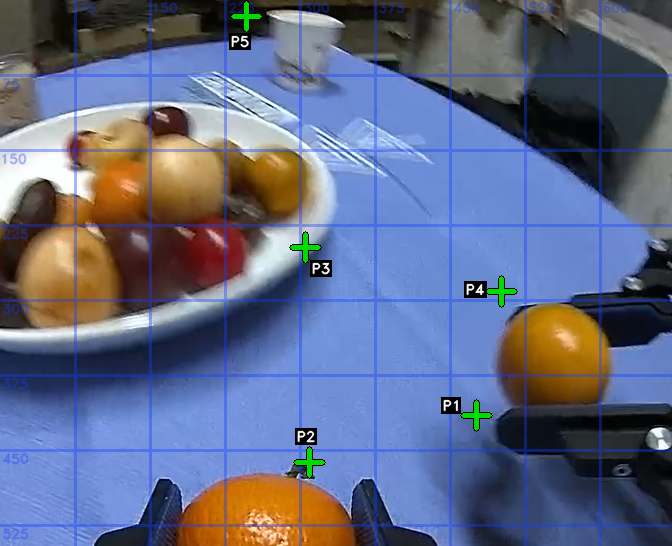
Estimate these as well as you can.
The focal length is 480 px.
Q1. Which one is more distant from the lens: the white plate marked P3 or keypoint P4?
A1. keypoint P4

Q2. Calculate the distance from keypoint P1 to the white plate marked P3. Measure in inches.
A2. 4.2

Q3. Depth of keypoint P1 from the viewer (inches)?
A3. 7.8

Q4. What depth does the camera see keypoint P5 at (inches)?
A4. 51.0

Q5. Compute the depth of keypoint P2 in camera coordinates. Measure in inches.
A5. 6.6

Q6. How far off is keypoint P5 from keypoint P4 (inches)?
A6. 53.0

